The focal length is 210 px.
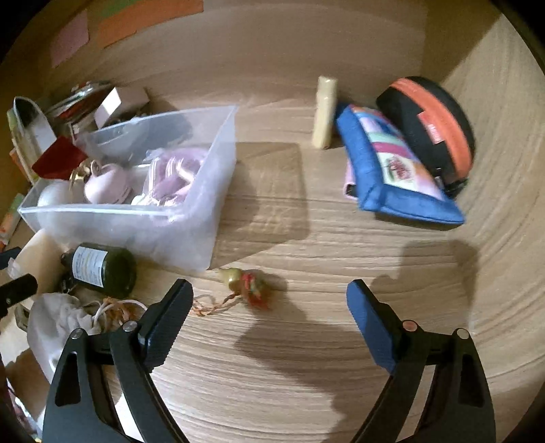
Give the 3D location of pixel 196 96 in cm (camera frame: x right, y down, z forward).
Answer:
(-11.1, -20.0, 26.1)

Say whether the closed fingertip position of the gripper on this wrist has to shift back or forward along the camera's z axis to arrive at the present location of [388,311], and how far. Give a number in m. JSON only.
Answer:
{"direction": "back", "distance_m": 0.054}

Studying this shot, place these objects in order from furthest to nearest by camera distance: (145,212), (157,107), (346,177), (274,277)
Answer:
(157,107)
(346,177)
(274,277)
(145,212)

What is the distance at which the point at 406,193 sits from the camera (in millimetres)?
139

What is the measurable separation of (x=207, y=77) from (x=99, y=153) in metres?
0.199

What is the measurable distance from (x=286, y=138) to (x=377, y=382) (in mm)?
304

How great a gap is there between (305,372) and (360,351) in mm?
39

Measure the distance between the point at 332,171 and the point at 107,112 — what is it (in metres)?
0.329

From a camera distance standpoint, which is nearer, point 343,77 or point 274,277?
point 274,277

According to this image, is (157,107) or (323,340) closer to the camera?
(323,340)

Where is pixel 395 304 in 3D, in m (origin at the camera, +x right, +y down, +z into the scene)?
(0.097, 0.059, 0.132)

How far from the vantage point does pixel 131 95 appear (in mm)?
218

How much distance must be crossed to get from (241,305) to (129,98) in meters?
0.316

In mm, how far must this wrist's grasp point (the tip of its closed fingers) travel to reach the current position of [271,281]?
20

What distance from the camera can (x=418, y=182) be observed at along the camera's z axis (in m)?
0.142

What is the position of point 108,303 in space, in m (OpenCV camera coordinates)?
(-0.126, 0.059, 0.120)

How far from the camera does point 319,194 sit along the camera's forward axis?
8.20 inches

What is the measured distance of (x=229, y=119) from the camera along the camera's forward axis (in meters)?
0.171

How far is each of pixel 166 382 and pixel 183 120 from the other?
24.6cm

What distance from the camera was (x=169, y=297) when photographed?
0.085m

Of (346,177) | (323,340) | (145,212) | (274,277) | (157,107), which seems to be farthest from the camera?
(157,107)

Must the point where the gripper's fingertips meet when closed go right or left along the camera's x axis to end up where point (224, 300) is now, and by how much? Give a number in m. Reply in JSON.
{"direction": "left", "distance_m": 0.033}

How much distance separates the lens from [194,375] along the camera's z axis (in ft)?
0.341

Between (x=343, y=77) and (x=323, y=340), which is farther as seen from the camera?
(x=343, y=77)

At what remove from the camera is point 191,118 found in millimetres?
198

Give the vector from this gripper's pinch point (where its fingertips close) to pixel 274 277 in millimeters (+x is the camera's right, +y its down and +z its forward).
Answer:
(2, 0, 22)

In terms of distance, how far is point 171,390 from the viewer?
95 millimetres
